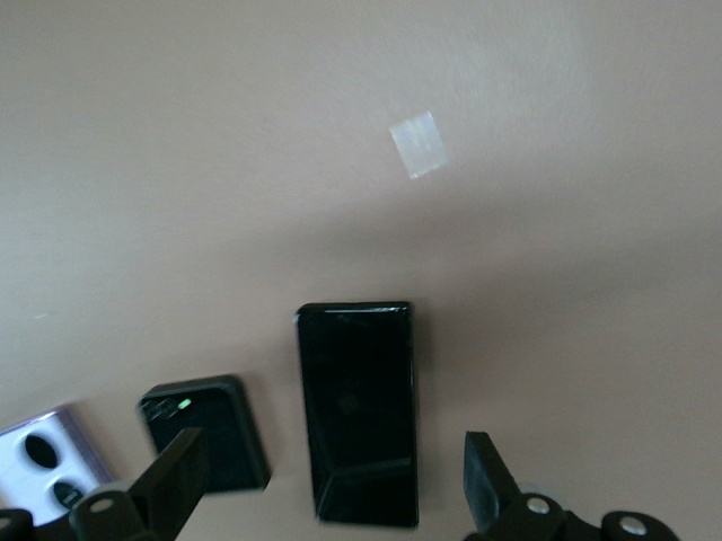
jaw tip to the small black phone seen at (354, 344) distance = 10.1 centimetres.
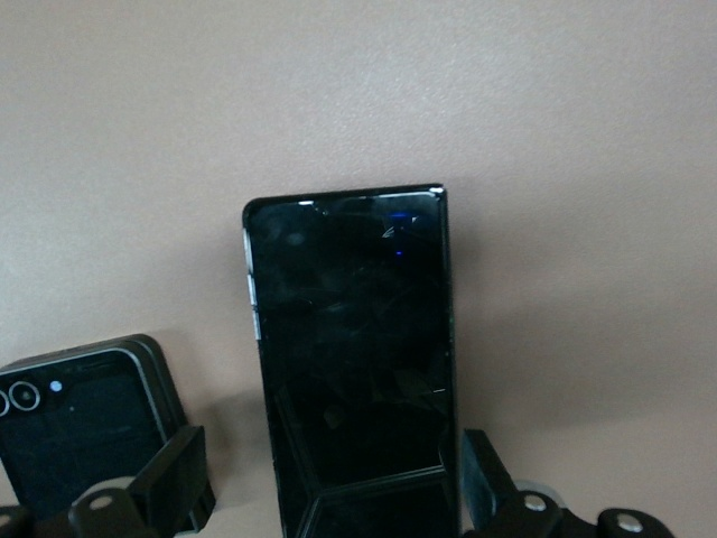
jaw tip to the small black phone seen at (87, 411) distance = 9.7 centimetres.
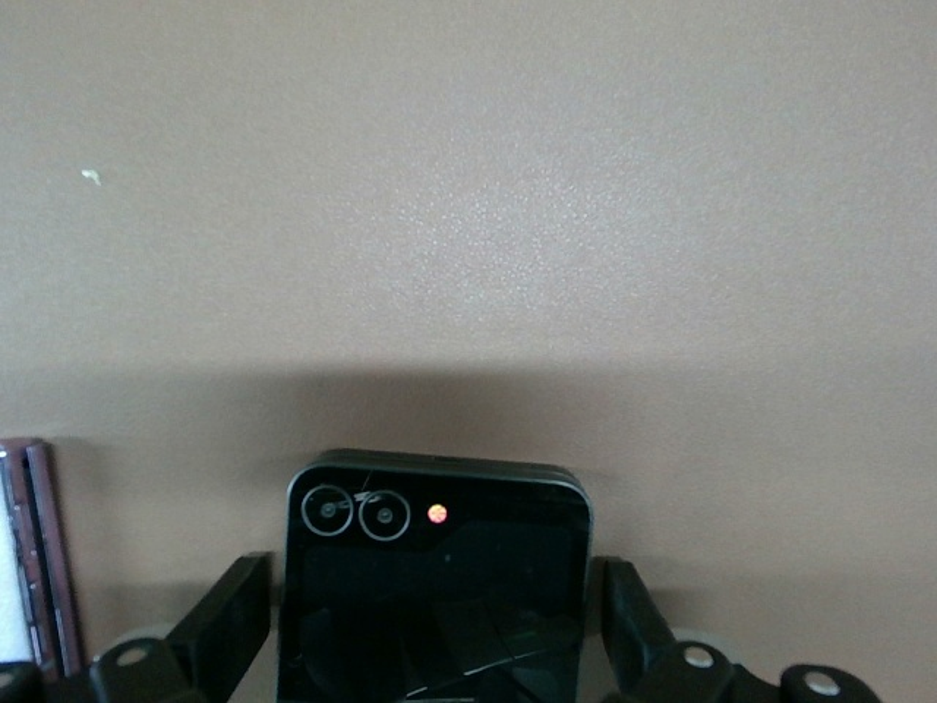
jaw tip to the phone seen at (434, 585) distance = 3.4 centimetres.
